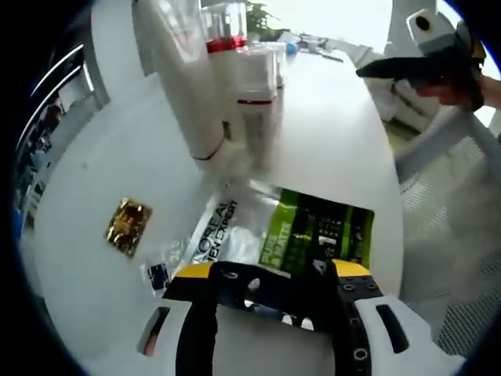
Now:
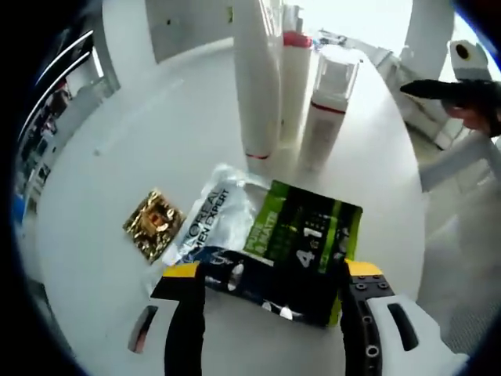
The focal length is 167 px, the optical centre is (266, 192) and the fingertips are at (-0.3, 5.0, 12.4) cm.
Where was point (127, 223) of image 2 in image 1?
[106, 231]
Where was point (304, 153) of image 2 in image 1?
[248, 151]
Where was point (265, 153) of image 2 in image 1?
[208, 155]
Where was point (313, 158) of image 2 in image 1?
[255, 154]
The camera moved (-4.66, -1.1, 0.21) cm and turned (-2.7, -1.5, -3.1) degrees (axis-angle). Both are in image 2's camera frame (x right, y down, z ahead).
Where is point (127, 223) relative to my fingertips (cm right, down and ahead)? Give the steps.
Same point in image 1: (106, 231)
Lens distortion: too large to triangulate
Depth by eye ≈ 13.8 cm
Right of the camera ≈ -15.9 cm
Down from the camera ≈ 3.6 cm
Offset = (right, down, depth) − fingertips = (-15.9, 3.6, 13.8) − (-0.3, 5.0, 12.4) = (-15.6, -1.4, 1.4) cm
If I closed now, would that point be between the fingertips? no
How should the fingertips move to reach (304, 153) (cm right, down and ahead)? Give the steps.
Same point in image 1: (248, 151)
Lens distortion: small
Corrected for the turn = (248, 151) rotated by (2.7, 1.5, 3.1) degrees = (255, 142)
Parallax in x = 255 − 304 = -49 px
Pixels from centre = 255 − 266 = -11 px
Depth = (focal length × move right − pixels from centre × move ahead) ÷ parallax = (167 × (-4.66) − (-11) × 0.21) ÷ (-49) = (-778.22 − (-2.31)) ÷ (-49) = -775.91 ÷ (-49) = 15.8 cm
Right of the camera ≈ 3.7 cm
Down from the camera ≈ -3.8 cm
Offset = (right, down, depth) − fingertips = (3.7, -3.8, 15.8) − (-0.3, 5.0, 12.4) = (4.0, -8.8, 3.4) cm
If I closed now, would that point be between the fingertips? no
